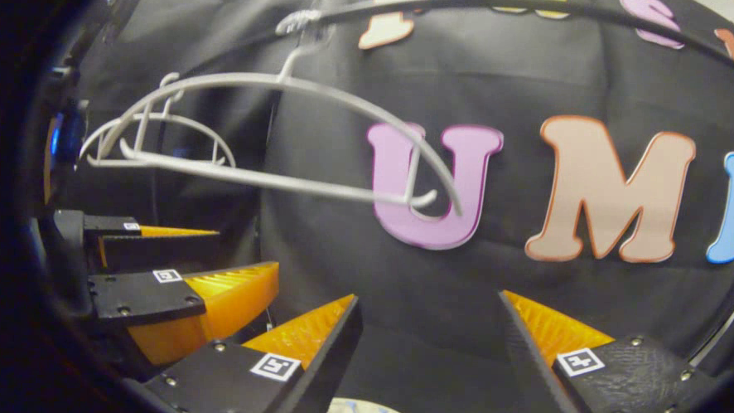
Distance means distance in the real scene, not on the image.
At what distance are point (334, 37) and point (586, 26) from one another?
70.9 cm

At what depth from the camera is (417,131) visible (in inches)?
20.91

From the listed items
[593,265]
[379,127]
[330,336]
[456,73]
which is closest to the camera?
[330,336]

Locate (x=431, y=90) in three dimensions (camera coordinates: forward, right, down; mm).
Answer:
(511, 129, -285)

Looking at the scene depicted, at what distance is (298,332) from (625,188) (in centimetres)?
52.8

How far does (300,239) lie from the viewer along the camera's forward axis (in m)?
0.686

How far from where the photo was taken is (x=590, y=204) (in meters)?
0.344

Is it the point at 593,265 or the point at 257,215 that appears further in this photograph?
the point at 257,215

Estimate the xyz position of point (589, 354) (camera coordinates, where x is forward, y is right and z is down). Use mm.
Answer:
(53, 72, 63)

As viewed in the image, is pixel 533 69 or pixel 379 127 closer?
pixel 533 69

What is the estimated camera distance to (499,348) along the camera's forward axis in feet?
1.431

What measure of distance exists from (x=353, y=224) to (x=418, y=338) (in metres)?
0.338

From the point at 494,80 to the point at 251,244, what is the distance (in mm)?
796

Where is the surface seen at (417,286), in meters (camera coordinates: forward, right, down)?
(0.535, 0.102, 0.195)

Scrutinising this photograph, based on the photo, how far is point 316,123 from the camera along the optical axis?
2.171 ft

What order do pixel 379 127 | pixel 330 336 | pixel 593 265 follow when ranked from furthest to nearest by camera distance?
pixel 379 127 → pixel 593 265 → pixel 330 336

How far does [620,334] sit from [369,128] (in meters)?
0.800

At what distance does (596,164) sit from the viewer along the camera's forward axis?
324 millimetres

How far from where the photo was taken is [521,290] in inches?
16.68

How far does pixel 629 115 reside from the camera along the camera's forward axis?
0.278 metres

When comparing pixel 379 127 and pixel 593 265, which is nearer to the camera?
pixel 593 265

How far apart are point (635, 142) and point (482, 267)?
0.414 meters

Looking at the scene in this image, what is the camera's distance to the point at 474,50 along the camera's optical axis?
44.8cm
